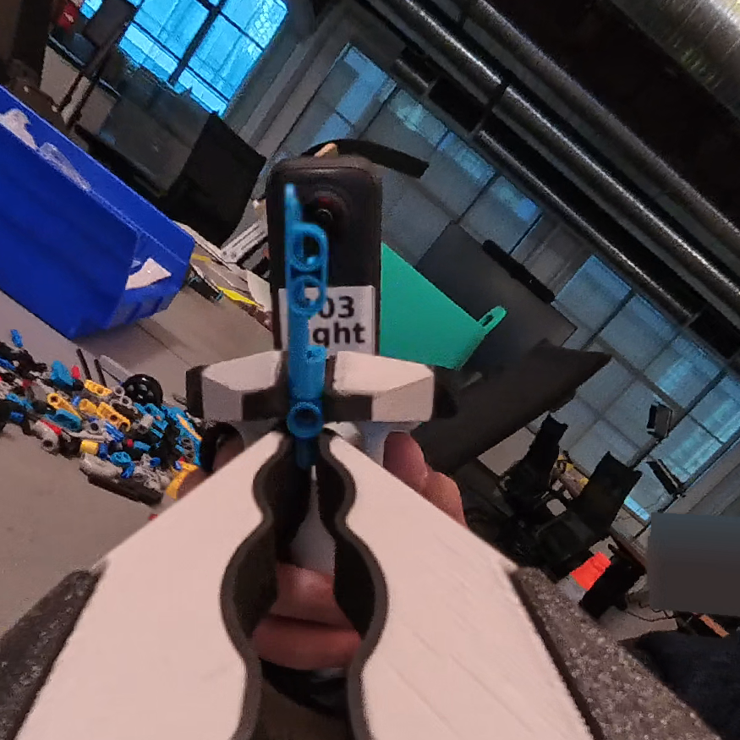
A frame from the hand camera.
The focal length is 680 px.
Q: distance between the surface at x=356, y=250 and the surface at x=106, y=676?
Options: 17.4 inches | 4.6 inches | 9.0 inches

9.0 inches

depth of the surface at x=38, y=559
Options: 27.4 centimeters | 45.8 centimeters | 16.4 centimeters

27.4 centimeters

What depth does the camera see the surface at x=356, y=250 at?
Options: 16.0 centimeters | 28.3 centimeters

28.3 centimeters

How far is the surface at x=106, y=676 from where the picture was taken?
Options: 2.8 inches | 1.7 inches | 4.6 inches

2.8 inches

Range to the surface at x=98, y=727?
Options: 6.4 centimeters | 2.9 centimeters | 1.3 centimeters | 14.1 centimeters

6.4 centimeters

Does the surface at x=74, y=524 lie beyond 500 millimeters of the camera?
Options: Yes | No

No

